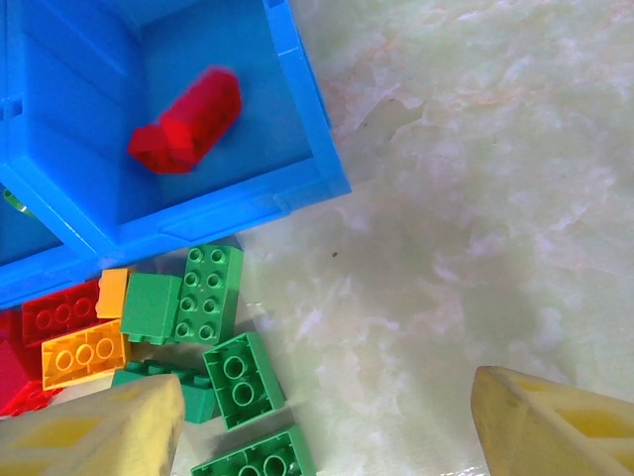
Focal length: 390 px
I'd like the real length of the red bricks, please. Answer in cm.
9.0 centimetres
Between the red bricks and the tray, which is nearer the lens?
the tray
